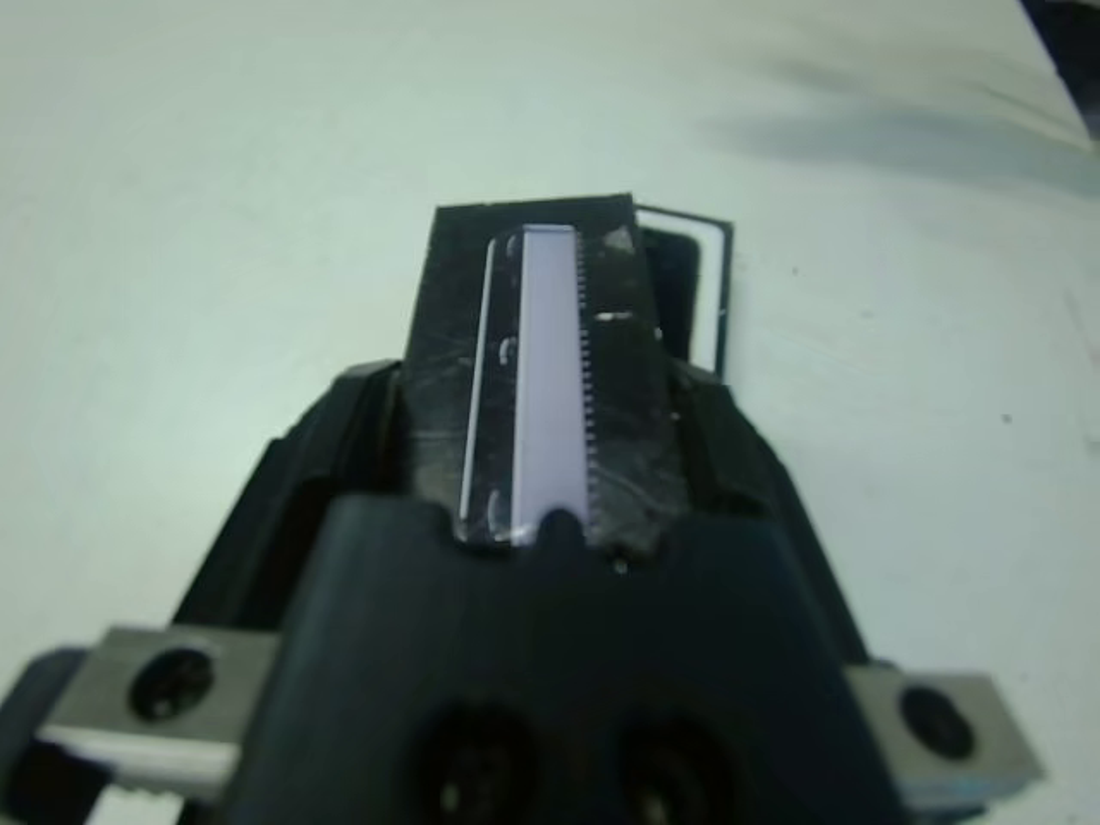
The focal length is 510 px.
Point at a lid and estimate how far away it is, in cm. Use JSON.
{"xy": [537, 387], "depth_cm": 9.3}
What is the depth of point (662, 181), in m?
0.241
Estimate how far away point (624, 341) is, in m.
0.099
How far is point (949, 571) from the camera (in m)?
0.154
